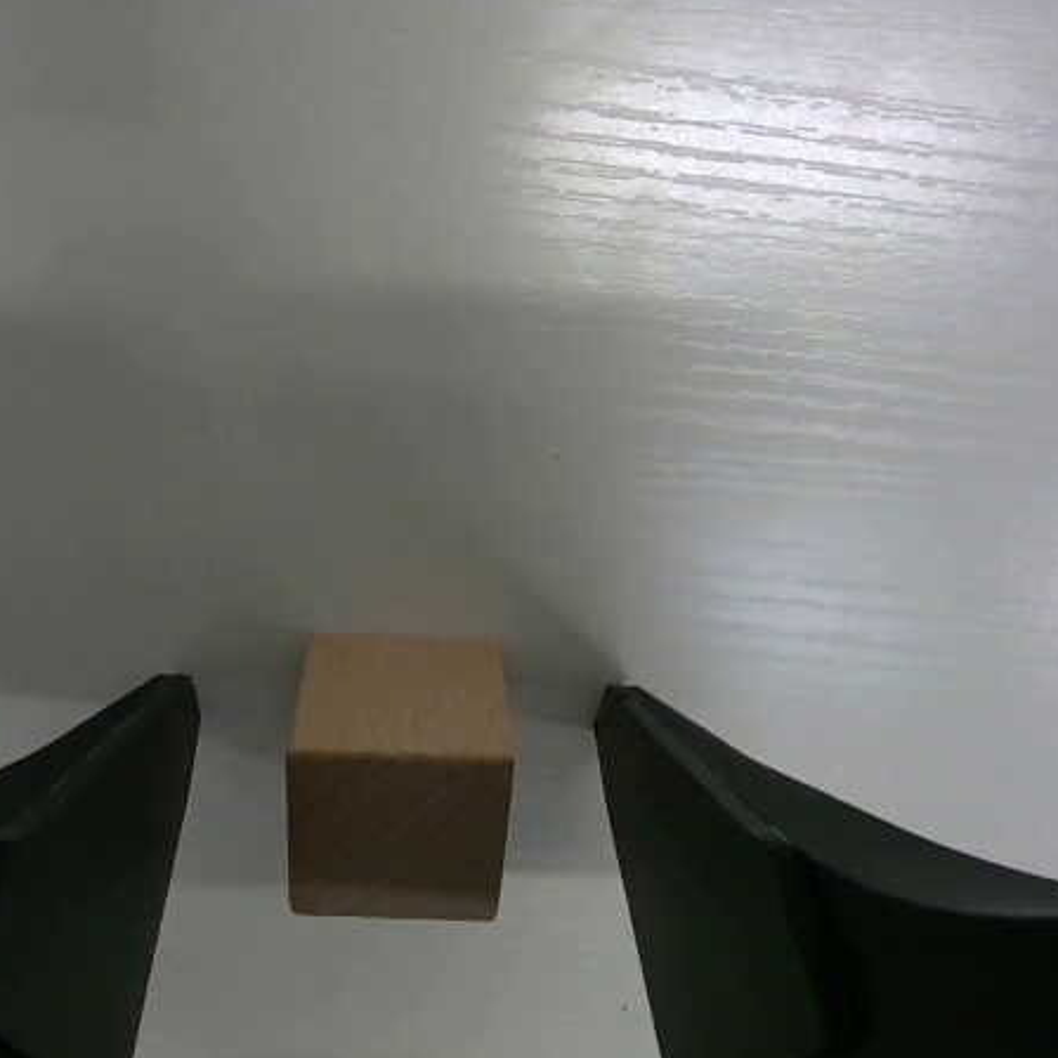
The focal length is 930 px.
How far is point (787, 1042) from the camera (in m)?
0.077
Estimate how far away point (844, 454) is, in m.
0.131
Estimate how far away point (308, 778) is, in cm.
12.1
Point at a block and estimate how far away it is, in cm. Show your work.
Position in the image: (402, 747)
Endpoints: (395, 918), (404, 637)
Span in the image = √((404 - 395)² + (918 - 637)²) = 281 px
True span ≈ 4.0 cm
Distance from the camera = focal length × true span / span in the image = 930 × 4.0 / 281 = 13.2 cm
